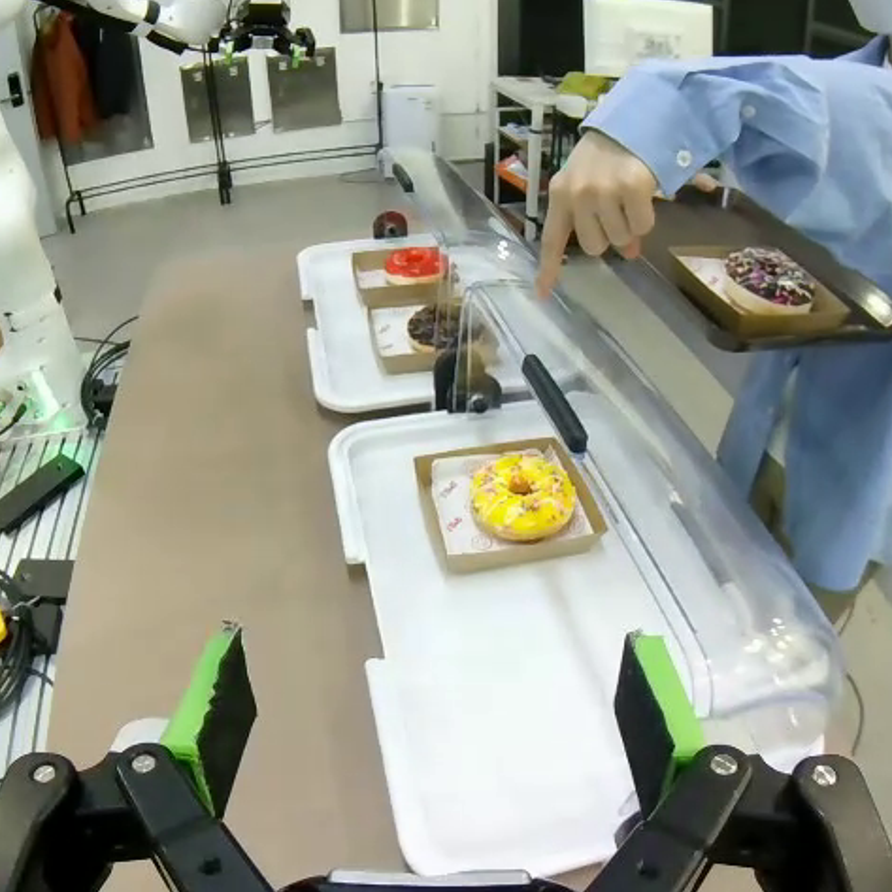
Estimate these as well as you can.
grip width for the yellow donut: 9.0 cm
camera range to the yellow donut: 60.4 cm
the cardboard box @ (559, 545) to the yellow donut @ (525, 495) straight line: 6.0 cm
